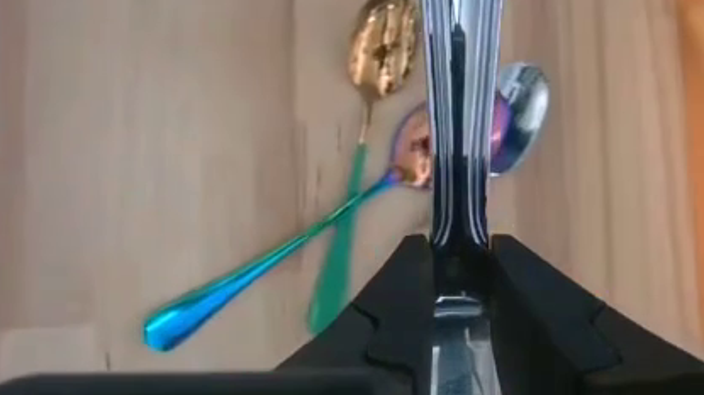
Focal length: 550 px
Does the spot at (x=560, y=29) lie farther from the camera than the silver utensil @ (x=458, y=9)? Answer: Yes
So how far away from us is the spot at (x=596, y=34) in this picture? Give it in inches. Leave out the unit. Answer: 11.2
Which lies at a shorter distance from the camera: the spot at (x=375, y=292) or the spot at (x=100, y=166)? Answer: spot at (x=375, y=292)
Which one's nearer, the spot at (x=470, y=46) or the spot at (x=501, y=146)? Answer: spot at (x=470, y=46)
The spot at (x=99, y=82) is how far from the camera? Give it in inches. Leave out the unit. Answer: 10.7
Could you work out the distance between the silver utensil @ (x=458, y=9) and the spot at (x=375, y=292)? Give it in inches. Leave out the unit. Answer: 2.1
